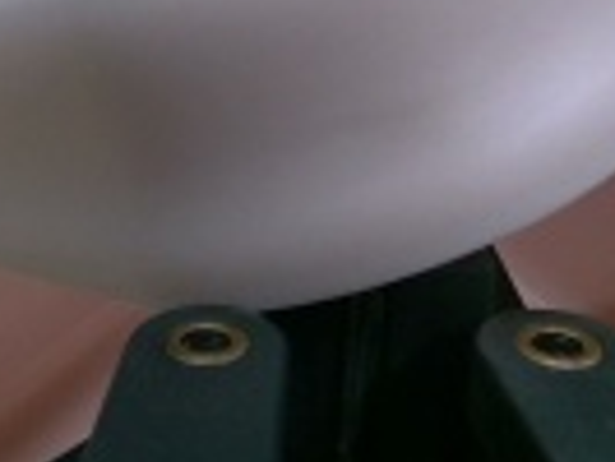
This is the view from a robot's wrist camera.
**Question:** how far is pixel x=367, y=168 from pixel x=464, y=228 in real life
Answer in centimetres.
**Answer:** 0.9

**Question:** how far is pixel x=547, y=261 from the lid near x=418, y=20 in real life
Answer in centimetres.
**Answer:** 28.4

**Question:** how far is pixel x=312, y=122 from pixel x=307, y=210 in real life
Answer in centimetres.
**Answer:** 0.7

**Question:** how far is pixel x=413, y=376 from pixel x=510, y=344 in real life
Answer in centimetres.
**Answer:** 1.1

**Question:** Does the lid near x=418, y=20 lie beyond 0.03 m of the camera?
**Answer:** yes

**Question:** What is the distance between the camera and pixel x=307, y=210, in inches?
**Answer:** 3.0

